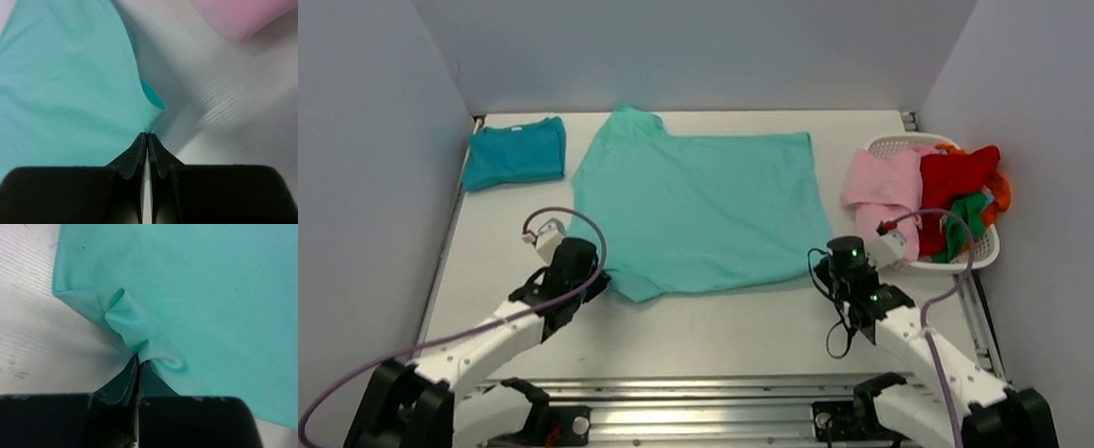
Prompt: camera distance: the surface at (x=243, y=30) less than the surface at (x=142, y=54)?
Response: Yes.

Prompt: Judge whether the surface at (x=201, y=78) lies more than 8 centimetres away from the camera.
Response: Yes.

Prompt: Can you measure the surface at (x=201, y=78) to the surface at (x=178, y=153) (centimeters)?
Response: I get 9.0 centimetres.

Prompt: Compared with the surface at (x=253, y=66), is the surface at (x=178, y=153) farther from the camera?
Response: Yes.

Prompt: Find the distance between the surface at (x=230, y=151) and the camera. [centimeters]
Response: That's 18.6 centimetres.

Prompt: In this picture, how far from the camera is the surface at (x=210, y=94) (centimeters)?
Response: Estimated at 19.4 centimetres.

